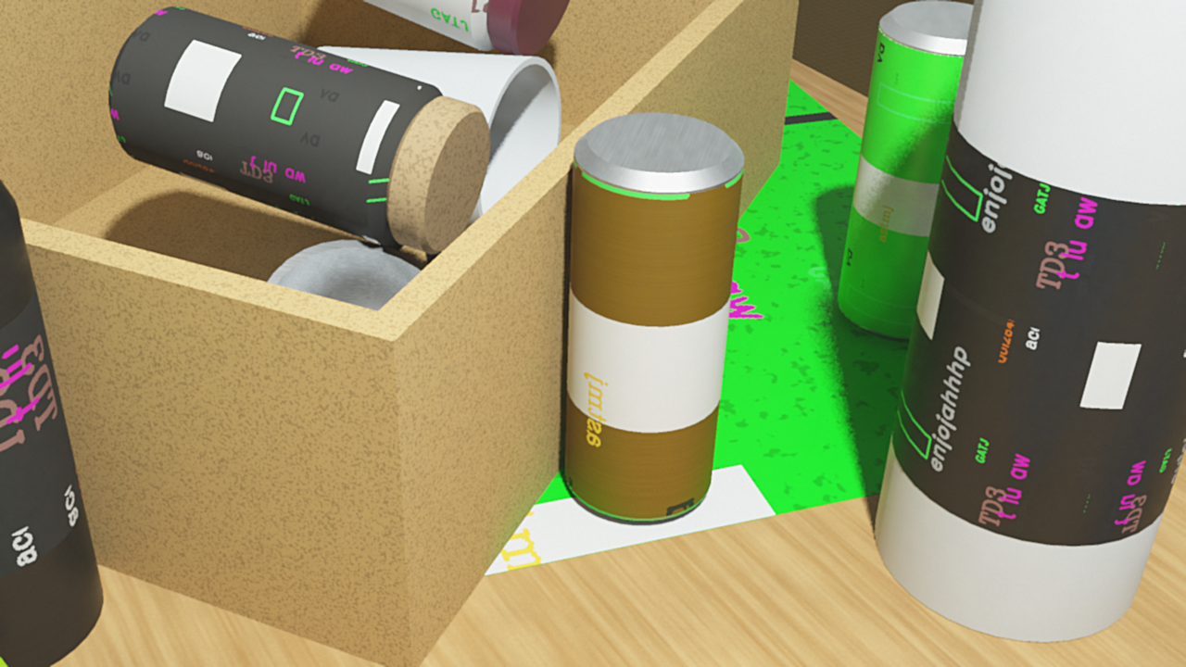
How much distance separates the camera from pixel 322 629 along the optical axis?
16.13 inches

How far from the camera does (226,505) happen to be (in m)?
0.398

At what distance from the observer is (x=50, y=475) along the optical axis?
1.245 ft

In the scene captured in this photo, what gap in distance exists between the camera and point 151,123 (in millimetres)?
485

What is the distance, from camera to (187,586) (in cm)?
42.7

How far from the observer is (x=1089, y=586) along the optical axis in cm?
41.3

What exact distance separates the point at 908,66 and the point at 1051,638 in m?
0.217

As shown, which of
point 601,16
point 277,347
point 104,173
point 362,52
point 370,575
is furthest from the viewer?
point 601,16

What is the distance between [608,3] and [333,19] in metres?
0.174

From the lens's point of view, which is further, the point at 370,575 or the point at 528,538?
the point at 528,538

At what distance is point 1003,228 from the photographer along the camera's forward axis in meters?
0.363

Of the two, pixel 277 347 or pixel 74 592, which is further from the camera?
pixel 74 592

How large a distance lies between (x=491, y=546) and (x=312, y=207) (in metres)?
0.138

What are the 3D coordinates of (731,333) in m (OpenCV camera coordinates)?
(0.059, 0.000, 0.572)

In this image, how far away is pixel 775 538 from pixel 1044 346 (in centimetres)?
13.0

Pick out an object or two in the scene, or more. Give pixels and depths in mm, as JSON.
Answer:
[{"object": "jar", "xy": [299, 129], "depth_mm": 466}]

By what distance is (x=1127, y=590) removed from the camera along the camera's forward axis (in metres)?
0.426

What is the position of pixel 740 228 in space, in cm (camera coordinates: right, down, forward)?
(7.2, -5.1, 65.3)
